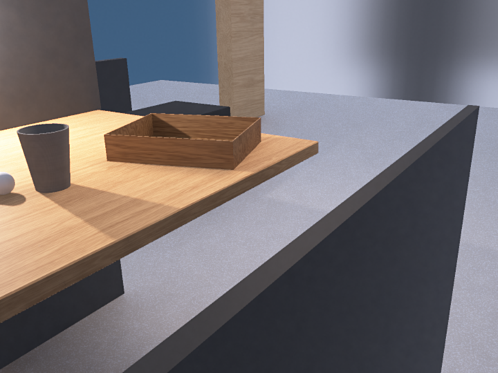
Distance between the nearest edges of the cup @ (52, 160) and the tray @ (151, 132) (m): 0.123 m
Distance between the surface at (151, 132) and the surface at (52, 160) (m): 0.387 m
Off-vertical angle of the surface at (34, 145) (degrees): 7 deg
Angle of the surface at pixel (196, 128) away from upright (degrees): 0 deg
